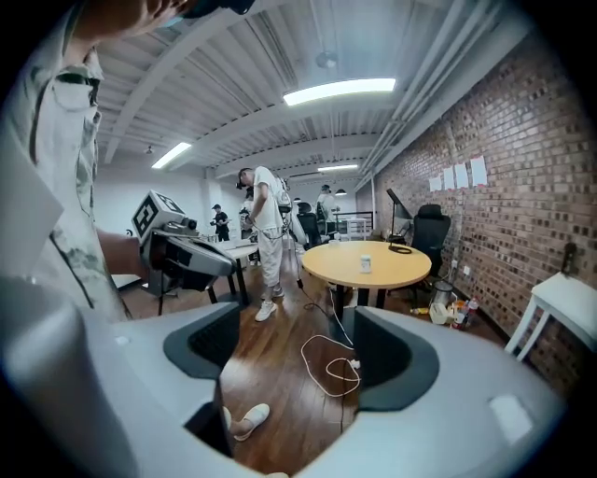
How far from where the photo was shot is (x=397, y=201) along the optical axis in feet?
3.24

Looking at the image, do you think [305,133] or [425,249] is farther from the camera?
[305,133]

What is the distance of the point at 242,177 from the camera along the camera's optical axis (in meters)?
1.51

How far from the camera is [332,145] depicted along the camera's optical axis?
2766 millimetres

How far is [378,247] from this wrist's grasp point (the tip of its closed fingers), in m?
1.31

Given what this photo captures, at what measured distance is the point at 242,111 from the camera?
1811mm

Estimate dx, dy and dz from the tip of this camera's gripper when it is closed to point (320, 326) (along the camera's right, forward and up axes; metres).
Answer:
(0.226, 1.161, -0.842)

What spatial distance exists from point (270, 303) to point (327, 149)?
11.372ft

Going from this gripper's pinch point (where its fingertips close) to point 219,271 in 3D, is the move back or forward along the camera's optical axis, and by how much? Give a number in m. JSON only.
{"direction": "forward", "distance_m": 0.061}

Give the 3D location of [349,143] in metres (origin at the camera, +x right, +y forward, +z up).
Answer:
(1.230, 2.933, 2.277)

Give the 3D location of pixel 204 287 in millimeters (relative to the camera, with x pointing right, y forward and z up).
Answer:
(-146, 188, -77)

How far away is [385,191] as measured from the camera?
12.203 feet

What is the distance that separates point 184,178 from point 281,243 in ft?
12.28

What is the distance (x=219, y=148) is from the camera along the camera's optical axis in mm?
2889

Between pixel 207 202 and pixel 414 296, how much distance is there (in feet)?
17.42

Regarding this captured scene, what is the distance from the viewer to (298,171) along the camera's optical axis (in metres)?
4.90

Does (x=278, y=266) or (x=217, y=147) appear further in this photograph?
(x=217, y=147)

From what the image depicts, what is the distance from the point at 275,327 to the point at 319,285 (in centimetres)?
101.9

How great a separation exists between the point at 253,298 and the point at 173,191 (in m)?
3.46

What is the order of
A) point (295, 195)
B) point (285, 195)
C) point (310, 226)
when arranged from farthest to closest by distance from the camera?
point (295, 195) > point (310, 226) > point (285, 195)

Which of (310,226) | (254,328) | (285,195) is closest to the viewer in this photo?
(254,328)

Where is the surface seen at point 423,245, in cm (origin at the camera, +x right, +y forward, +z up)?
(153.9, 140.5, -9.7)

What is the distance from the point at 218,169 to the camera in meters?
3.85

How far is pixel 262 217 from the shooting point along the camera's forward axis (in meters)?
1.48

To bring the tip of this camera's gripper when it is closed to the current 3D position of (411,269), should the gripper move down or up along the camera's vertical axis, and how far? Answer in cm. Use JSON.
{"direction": "down", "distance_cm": 13.7}

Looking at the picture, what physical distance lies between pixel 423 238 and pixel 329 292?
56.42 inches

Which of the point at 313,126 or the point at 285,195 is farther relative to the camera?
the point at 313,126
